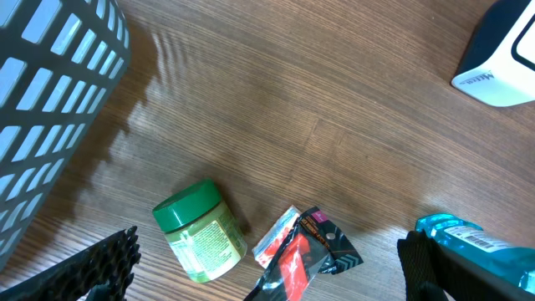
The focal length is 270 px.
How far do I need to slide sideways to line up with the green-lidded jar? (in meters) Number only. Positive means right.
-0.064
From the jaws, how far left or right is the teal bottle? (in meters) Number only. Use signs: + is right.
+0.203
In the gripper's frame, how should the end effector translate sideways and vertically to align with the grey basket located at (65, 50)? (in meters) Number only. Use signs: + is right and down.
[-0.117, -0.056]
